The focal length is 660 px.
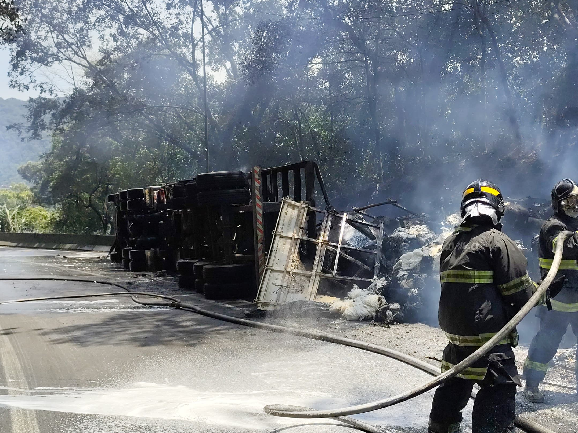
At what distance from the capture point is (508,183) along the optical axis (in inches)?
698

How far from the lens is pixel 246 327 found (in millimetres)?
9406

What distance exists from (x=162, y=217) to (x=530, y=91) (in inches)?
692

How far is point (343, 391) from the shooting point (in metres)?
5.72

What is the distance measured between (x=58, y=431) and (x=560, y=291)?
3.98 m

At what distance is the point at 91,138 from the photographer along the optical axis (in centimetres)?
3712

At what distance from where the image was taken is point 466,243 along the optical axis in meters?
4.11

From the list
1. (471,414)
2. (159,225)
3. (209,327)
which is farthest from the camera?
(159,225)

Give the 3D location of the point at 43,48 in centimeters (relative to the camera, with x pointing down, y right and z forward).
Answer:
(-865, -1264, 3491)

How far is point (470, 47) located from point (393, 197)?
24.6 feet

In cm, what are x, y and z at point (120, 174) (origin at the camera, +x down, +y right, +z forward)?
(-289, -1147, 4604)

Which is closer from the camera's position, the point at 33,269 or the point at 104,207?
the point at 33,269

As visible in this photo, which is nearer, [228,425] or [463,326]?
[463,326]

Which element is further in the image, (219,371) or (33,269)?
(33,269)

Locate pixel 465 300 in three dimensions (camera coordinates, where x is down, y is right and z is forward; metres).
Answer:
(0.50, 1.06, 3.95)

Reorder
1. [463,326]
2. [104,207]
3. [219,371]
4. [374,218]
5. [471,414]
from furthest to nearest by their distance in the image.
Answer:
[104,207], [374,218], [219,371], [471,414], [463,326]

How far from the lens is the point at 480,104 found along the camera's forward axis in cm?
2856

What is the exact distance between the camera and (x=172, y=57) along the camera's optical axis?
34.7 metres

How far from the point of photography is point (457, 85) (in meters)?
27.8

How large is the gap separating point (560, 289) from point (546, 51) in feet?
84.6

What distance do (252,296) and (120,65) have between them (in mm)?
25132

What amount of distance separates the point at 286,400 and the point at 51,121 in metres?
35.0

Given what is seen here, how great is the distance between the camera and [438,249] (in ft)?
31.5
